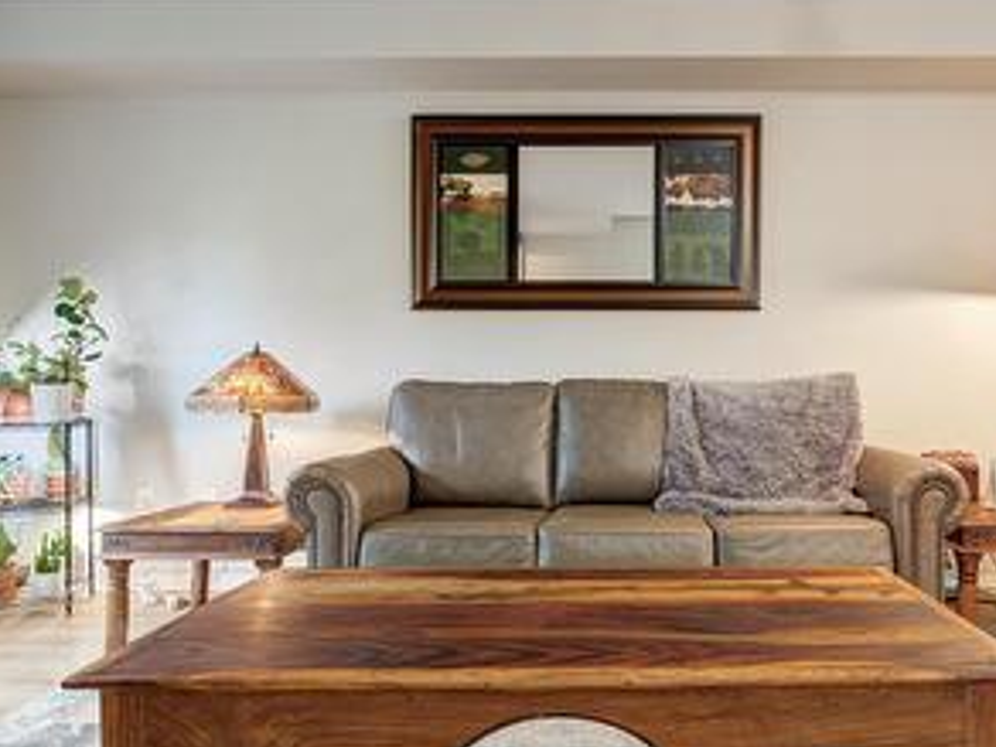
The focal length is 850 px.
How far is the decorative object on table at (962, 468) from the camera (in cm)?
331.2
